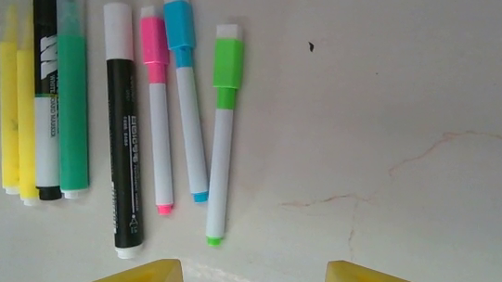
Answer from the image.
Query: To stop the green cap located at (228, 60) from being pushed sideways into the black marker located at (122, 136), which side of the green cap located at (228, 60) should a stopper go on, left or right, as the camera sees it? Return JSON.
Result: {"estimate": "left"}
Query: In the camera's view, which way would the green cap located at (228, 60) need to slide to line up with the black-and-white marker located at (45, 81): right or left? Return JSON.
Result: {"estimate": "left"}
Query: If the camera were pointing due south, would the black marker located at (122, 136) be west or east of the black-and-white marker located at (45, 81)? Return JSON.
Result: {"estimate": "west"}
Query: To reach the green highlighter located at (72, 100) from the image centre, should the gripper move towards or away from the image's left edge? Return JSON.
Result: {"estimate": "towards"}
